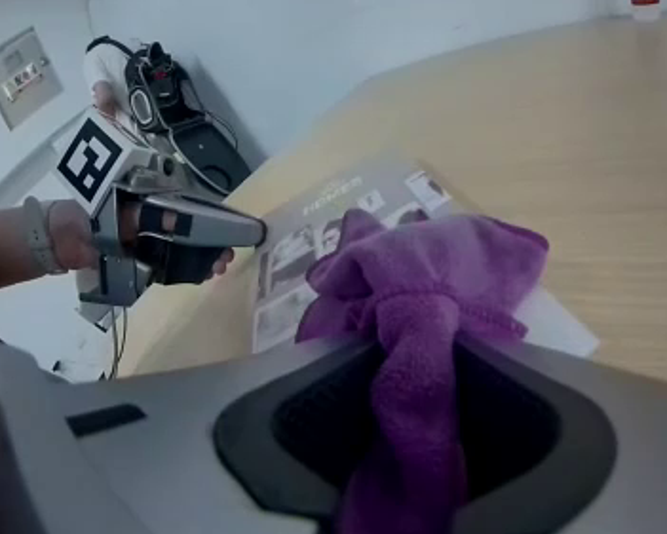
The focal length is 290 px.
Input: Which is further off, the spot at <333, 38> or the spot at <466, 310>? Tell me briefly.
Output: I think the spot at <333, 38>.
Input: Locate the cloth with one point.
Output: <420, 331>
